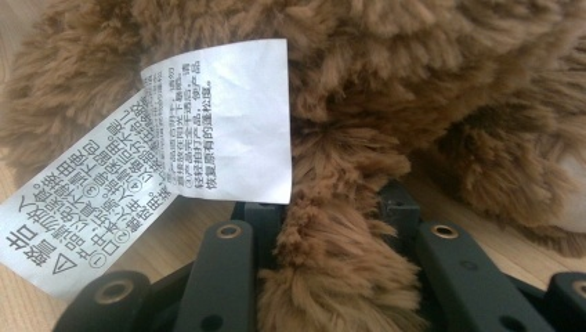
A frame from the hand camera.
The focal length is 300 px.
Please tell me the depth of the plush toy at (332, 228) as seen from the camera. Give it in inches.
Maybe 2.9 inches.
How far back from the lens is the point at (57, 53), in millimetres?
Somewhere near 105 millimetres.
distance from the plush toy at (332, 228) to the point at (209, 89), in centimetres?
Looks like 4.7 centimetres.
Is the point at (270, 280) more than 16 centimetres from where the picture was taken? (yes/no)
no
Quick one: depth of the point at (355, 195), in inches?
The point at (355, 195) sits about 3.1 inches away.
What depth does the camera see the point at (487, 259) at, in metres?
About 0.063 metres from the camera.
